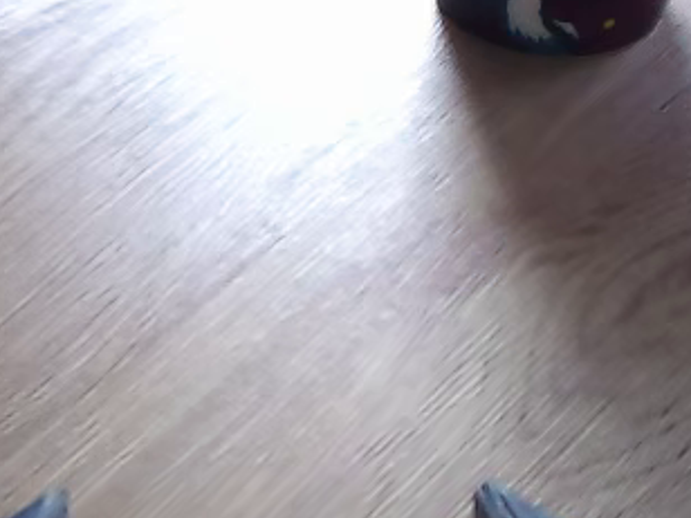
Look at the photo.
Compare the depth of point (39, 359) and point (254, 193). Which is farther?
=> point (254, 193)
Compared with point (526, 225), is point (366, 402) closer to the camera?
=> yes
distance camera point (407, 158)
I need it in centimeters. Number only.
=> 27.8
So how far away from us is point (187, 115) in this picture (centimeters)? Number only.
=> 28.5
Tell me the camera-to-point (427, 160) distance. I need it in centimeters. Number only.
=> 27.7
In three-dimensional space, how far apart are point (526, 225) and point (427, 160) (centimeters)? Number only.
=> 3.3
